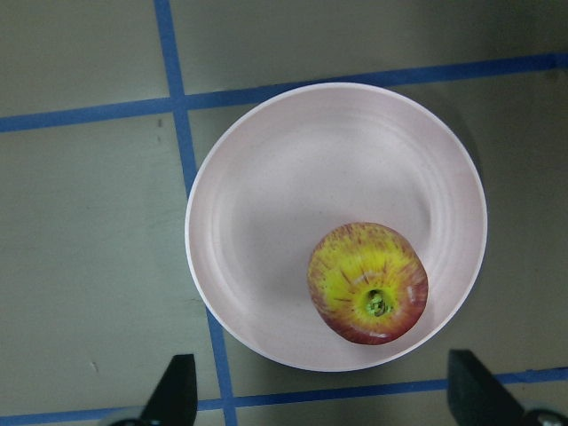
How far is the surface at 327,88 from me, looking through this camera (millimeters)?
About 246 millimeters
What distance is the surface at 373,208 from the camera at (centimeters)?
About 28.9 centimeters
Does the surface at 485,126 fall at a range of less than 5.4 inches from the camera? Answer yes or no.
No
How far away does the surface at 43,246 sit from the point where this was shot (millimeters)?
About 304 millimeters
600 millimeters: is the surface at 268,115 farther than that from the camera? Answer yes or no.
No
